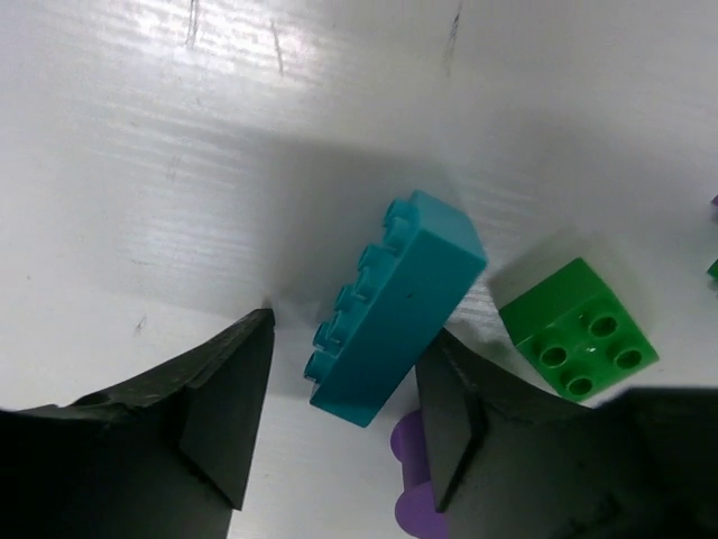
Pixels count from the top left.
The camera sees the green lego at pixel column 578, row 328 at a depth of 5.1 inches.
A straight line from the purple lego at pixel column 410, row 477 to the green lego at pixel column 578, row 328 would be 3.0 inches long.
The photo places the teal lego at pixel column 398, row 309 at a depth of 4.5 inches.
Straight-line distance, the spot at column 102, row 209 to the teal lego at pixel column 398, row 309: 3.7 inches.
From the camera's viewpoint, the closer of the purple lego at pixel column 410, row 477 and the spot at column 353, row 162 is the spot at column 353, row 162.
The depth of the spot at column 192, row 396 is 3.2 inches.
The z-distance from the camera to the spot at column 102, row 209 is 5.2 inches.
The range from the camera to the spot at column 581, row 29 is 4.3 inches.
